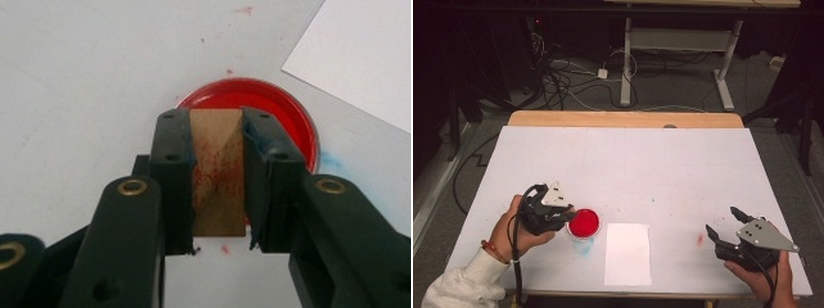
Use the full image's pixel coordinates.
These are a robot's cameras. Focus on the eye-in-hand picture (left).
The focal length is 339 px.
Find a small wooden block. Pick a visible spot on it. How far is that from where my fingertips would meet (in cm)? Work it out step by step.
Where the fingertips would meet: pixel (211, 144), depth ≈ 10.8 cm
Small wooden block: pixel (217, 171), depth ≈ 10.6 cm
Ahead = object depth − fingertip depth = 10.6 − 10.8 = -0.2 cm
Right of the fingertips ≈ 0.2 cm
Down from the fingertips ≈ 0.9 cm
Distance = √(ahead² + right² + down²) = √((-0.2)² + 0.2² + 0.9²) = 0.9 cm
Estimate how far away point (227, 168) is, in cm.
10.7
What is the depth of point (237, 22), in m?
0.204
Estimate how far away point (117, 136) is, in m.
0.192
